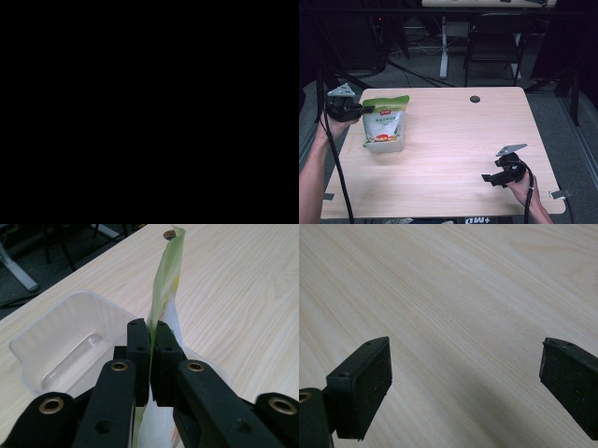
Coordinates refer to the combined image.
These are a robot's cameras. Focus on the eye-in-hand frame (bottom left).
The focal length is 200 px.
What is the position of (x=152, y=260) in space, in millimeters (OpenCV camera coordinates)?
(6, -169, 457)

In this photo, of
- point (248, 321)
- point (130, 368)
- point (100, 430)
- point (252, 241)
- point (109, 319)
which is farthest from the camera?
point (252, 241)

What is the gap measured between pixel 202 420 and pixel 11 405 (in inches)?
12.53

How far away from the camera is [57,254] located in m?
1.529

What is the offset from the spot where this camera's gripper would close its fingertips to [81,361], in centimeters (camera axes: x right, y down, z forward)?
(-11.0, 4.0, 20.8)

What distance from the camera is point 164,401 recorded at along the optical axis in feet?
0.294

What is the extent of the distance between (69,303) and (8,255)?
154.8 centimetres

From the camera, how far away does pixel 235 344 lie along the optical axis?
13.40 inches

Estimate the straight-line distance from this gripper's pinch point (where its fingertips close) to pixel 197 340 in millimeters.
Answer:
245

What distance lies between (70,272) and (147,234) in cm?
108.6

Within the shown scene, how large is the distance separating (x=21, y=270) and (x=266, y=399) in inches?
67.51

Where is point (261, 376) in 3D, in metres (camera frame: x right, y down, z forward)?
(0.163, 0.060, 0.312)

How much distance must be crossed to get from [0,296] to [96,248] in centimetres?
80.0

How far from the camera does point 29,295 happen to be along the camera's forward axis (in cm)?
130.8

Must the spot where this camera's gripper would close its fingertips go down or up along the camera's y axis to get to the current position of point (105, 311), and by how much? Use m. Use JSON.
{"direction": "up", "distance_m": 0.036}

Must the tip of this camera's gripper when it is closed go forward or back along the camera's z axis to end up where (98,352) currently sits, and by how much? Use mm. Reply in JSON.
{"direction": "forward", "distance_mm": 218}

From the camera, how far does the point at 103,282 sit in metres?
0.419

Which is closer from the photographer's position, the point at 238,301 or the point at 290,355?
the point at 290,355

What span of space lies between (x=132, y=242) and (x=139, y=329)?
17.83 inches

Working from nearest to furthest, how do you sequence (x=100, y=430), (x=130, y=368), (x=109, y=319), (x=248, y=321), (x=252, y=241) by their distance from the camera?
(x=100, y=430) < (x=130, y=368) < (x=109, y=319) < (x=248, y=321) < (x=252, y=241)

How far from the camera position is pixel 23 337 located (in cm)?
24.7

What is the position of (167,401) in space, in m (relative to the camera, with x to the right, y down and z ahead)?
(0.008, 0.029, 0.090)

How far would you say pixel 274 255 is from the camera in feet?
1.536

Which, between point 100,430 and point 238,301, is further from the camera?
point 238,301

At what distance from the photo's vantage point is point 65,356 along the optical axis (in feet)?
1.051

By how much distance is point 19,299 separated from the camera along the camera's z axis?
1.290m

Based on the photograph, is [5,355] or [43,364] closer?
[43,364]
